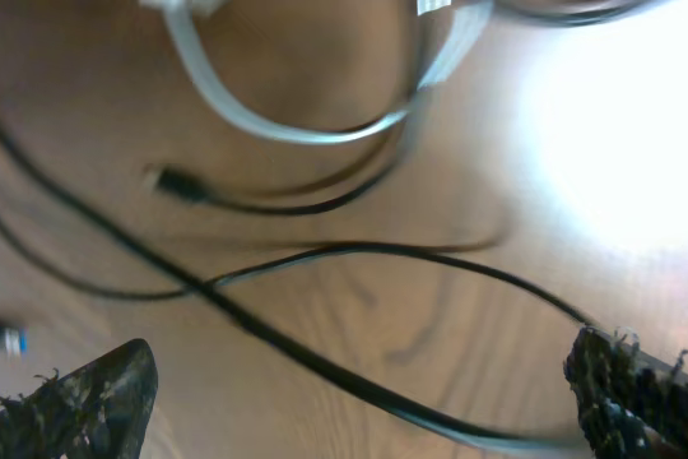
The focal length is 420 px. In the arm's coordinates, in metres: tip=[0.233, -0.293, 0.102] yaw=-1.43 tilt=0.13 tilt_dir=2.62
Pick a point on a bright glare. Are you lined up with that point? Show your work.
Bright glare: at (642, 103)
Spot straight below the gripper: (373, 174)
Offset right in the image: about 0.109 m
Offset up in the image: about 0.037 m
Image right, in the arm's axes = (cos(yaw), sin(yaw)) = (cos(-1.43), sin(-1.43)) = (0.140, -0.990)
Image up, in the arm's axes = (-sin(yaw), cos(yaw)) = (0.990, 0.140)
Move = offset right * image right + offset up * image up = 0.109 * (0.140, -0.990) + 0.037 * (0.990, 0.140) = (0.052, -0.103) m
Goal = tip + move = (0.233, -0.293) + (0.052, -0.103) = (0.285, -0.396) m
Length of the move = sqrt(0.052^2 + (-0.103)^2) = 0.115 m
Lined up (within 0.02 m)? 0.115 >= 0.02, so no
